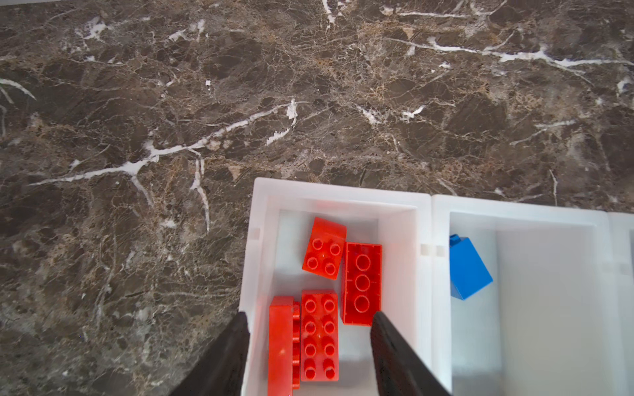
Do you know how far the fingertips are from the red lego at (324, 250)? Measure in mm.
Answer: Approximately 108 mm.
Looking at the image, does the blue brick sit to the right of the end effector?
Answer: Yes.
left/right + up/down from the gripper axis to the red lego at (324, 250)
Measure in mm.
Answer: Right 16 mm; down 43 mm.
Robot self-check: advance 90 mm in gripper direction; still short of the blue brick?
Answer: No.
